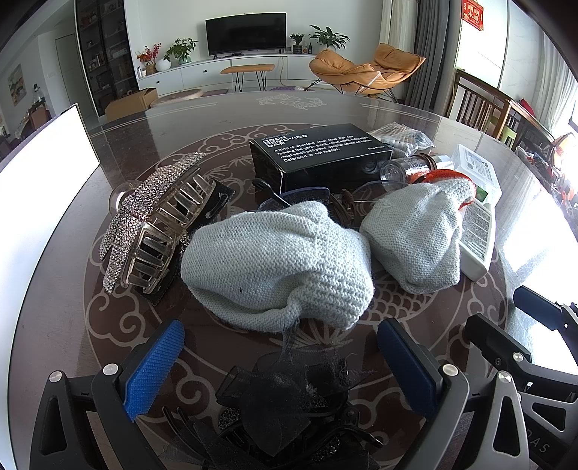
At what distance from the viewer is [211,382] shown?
0.336ft

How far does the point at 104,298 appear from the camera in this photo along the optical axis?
0.428 ft

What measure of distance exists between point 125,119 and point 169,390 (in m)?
0.64

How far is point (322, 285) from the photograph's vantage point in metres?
0.10

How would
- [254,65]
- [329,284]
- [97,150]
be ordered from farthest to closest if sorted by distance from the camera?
[254,65], [97,150], [329,284]

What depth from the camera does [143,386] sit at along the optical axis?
0.06 meters

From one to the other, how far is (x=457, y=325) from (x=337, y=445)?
0.376ft

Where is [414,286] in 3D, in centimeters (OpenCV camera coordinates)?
(7.9, 3.1, 12.8)

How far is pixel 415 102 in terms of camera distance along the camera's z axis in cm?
223.0

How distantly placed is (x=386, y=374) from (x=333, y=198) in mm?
127

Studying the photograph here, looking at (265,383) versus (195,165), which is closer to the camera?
(265,383)

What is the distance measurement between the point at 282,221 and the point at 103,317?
14.6cm

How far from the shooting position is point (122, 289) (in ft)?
0.45

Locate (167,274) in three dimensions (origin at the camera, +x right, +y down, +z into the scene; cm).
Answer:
(-7.8, 2.5, 13.3)

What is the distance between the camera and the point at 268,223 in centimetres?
11.3

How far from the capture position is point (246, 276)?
0.333 ft

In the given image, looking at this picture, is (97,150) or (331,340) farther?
(97,150)
